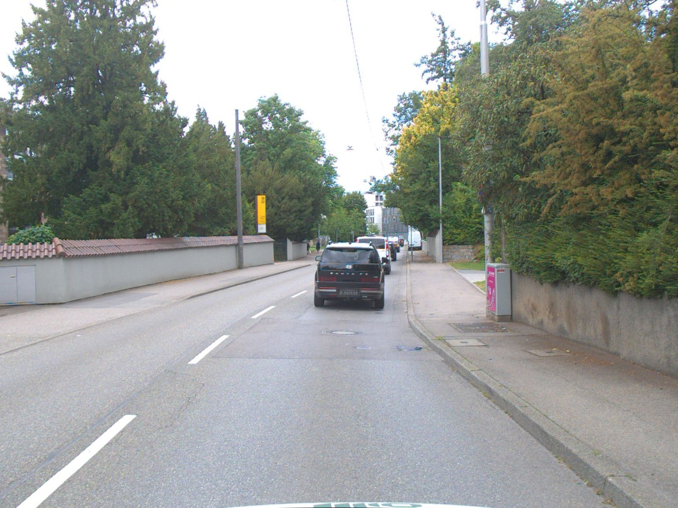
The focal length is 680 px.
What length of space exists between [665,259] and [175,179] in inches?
1007

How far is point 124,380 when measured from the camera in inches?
335

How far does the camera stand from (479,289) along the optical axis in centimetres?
2392

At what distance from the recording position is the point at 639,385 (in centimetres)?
716

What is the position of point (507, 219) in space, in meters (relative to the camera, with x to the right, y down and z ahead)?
(3.42, -0.66, 13.98)

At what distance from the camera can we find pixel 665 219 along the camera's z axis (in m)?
7.77

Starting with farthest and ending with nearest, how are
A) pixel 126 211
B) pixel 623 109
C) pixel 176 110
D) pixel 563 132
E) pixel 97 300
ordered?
pixel 176 110, pixel 126 211, pixel 97 300, pixel 563 132, pixel 623 109

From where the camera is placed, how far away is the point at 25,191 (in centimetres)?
2841

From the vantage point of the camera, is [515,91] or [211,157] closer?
[515,91]

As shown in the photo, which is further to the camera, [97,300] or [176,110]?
[176,110]

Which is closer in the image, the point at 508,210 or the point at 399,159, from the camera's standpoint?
the point at 508,210

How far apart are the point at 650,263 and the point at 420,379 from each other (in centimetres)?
295

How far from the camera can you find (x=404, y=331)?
1354cm

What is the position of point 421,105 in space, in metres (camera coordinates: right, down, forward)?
(5.93, -10.17, 49.04)

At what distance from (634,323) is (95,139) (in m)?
24.3

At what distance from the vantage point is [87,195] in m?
27.2

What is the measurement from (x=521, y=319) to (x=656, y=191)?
6.16 metres

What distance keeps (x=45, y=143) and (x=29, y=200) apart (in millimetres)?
2999

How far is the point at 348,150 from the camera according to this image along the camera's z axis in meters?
43.9

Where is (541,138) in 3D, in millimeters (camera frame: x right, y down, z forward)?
(3116, -1697, 10544)

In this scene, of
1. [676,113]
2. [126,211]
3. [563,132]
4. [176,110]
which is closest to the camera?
[676,113]

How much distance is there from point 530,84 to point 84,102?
22.2 metres

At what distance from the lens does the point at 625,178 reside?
27.5 feet
